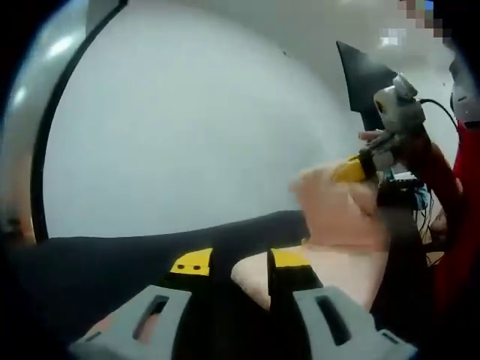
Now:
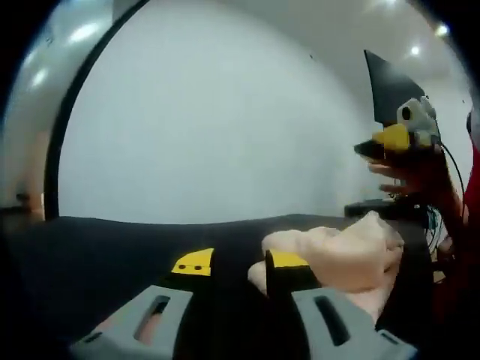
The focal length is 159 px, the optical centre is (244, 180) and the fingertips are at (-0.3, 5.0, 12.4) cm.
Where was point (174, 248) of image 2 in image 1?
[168, 255]
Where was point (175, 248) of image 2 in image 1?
[170, 255]
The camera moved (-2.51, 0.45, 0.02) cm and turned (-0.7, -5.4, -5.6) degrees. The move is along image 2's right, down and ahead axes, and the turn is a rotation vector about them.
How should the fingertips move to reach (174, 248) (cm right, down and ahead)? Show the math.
In image 1: (168, 255)
Lens distortion: too large to triangulate
Estimated depth ≈ 28.4 cm
Right of the camera ≈ -14.4 cm
Down from the camera ≈ 14.1 cm
Offset = (right, down, depth) - fingertips = (-14.4, 14.1, 28.4) - (-0.3, 5.0, 12.4) = (-14.1, 9.1, 16.0) cm
Between the fingers? no
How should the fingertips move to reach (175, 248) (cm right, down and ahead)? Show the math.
In image 1: (170, 255)
Lens distortion: too large to triangulate
Estimated depth ≈ 28.4 cm
Right of the camera ≈ -14.1 cm
Down from the camera ≈ 14.1 cm
Offset = (right, down, depth) - fingertips = (-14.1, 14.1, 28.4) - (-0.3, 5.0, 12.4) = (-13.8, 9.1, 16.0) cm
Between the fingers? no
